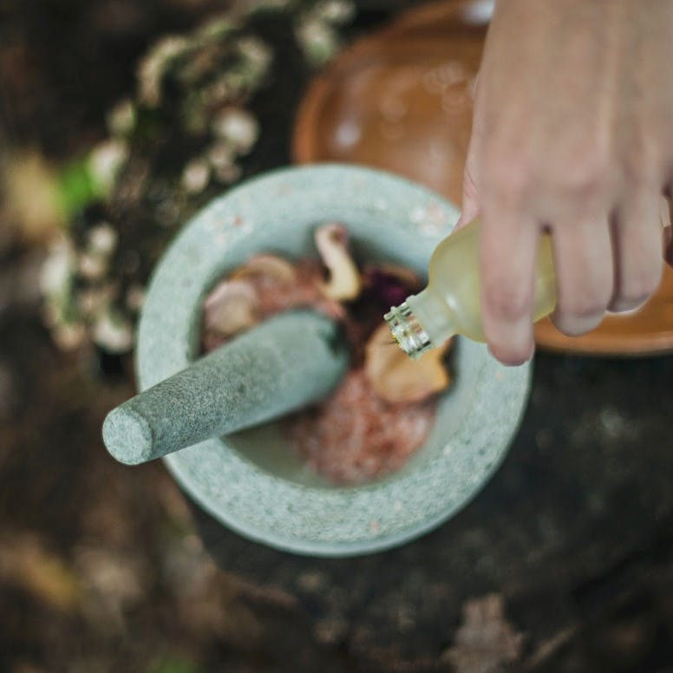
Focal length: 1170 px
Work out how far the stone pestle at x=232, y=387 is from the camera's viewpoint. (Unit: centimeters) I'd say 38.3 centimeters.
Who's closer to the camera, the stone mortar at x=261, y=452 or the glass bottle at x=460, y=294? That would be the glass bottle.
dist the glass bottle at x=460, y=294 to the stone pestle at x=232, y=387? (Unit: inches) Straight line: 3.3 inches.
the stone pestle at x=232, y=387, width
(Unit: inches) I'd say 1.1 inches.
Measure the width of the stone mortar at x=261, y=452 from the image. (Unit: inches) Somewhere near 5.6 inches.
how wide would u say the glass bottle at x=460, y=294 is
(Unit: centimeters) Around 3.2 centimeters, I'd say.
